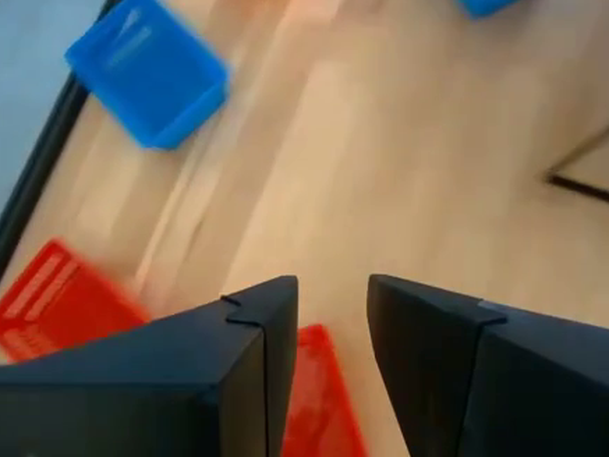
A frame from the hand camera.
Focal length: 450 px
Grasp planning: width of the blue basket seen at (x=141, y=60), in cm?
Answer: The width of the blue basket seen at (x=141, y=60) is 11.4 centimetres.
